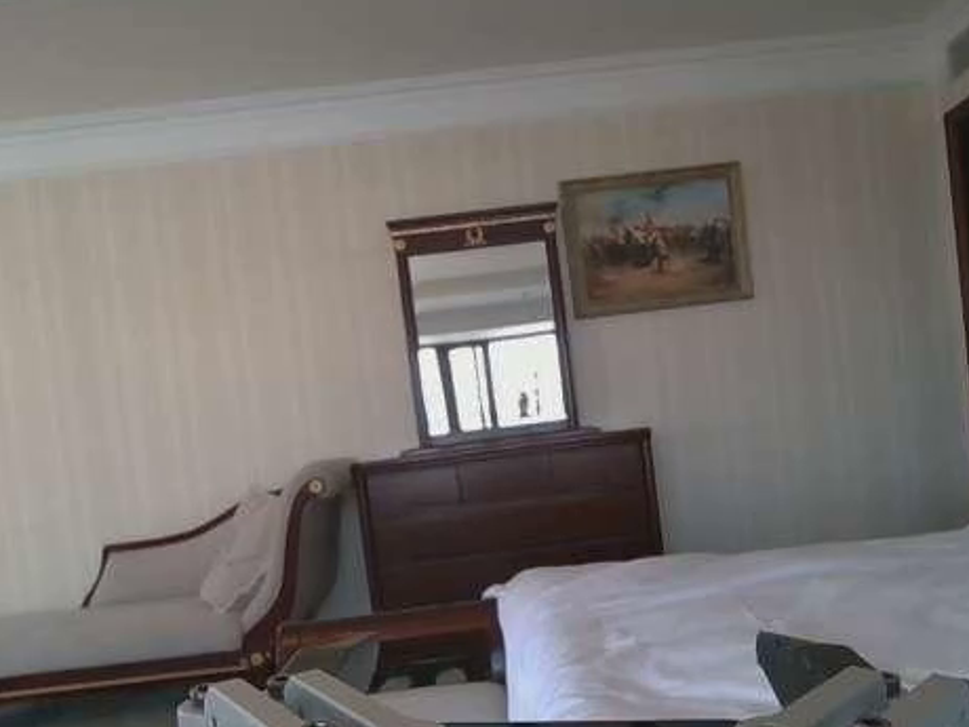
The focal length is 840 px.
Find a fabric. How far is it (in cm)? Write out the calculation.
Position in the image: (232, 580)
Edge pixels: (218, 612), (273, 496)
Size in pixels = √((273 − 218)² + (612 − 496)²) = 128 px
True size ≈ 47.7 cm
Depth = focal length × true size ÷ size in pixels = 840 × 47.7 ÷ 128 = 313.0 cm
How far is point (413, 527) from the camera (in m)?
3.188
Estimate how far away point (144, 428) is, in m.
3.612
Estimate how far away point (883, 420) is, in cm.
376.2
